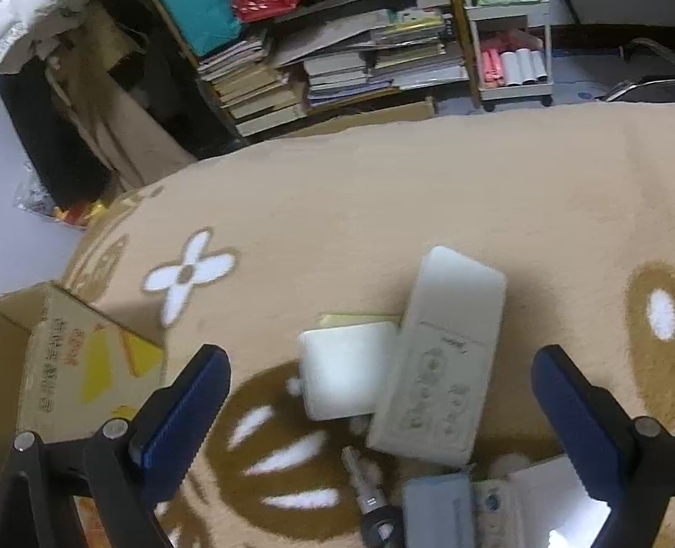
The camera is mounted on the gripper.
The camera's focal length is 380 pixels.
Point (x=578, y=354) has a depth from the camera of 16.0 centimetres.
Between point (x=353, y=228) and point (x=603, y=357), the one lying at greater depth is point (x=353, y=228).
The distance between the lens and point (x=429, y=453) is 15.3 centimetres.
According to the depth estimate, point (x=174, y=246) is 33.1 centimetres from the camera.
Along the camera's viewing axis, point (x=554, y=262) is 18.9 centimetres out.
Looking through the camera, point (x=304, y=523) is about 17.0 centimetres away.
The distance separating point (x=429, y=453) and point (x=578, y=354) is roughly 9.0 centimetres.
